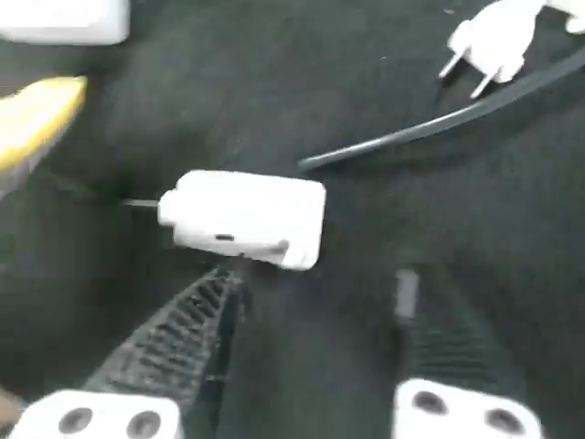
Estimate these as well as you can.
- distance from camera to the spot at 298,19 in mm? Digits only.
= 155
- distance from camera to the rounded white socket block located at 247,219 in mm? Digits only.
= 132
- distance from camera to the white two-prong plug located at 494,41 in mm? Digits only.
= 137
- distance from camera to the spot at 145,270 in mm? Digits only.
= 165
